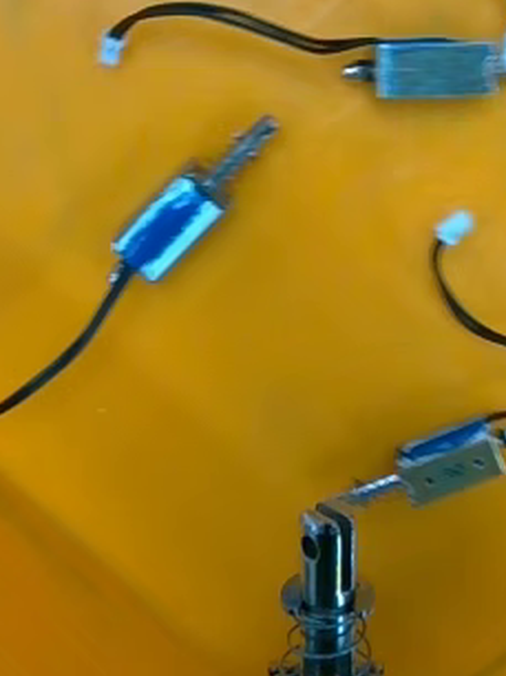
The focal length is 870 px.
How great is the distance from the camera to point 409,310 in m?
0.247

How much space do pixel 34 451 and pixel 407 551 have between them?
0.387ft

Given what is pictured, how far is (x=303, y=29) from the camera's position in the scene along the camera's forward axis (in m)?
0.222

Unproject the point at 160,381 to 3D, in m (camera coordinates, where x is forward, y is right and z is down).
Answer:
(0.253, -0.026, 0.012)

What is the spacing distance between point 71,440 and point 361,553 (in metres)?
0.095

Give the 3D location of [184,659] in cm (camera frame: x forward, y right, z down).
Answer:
(27.3, -2.1, 9.9)

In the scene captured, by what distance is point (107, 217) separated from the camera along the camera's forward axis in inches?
9.35

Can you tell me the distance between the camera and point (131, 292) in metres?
0.245

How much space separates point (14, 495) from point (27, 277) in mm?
66

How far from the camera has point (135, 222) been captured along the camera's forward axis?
0.740 feet

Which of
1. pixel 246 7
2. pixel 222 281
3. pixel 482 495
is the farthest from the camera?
pixel 482 495

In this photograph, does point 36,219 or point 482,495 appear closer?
point 36,219

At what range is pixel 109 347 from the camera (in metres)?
0.250

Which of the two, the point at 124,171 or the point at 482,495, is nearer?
the point at 124,171

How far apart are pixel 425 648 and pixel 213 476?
95 mm

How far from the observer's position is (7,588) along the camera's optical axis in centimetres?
23.5

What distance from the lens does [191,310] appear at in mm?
246

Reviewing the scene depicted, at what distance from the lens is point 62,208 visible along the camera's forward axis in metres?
0.237

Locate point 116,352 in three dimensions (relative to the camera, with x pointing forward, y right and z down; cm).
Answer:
(25.0, -3.8, 0.4)

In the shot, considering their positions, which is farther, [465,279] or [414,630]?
[414,630]

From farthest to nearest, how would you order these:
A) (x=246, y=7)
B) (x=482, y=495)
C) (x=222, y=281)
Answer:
(x=482, y=495) > (x=222, y=281) > (x=246, y=7)

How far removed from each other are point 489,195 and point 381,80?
0.159 feet

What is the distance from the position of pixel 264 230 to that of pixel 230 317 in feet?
0.087
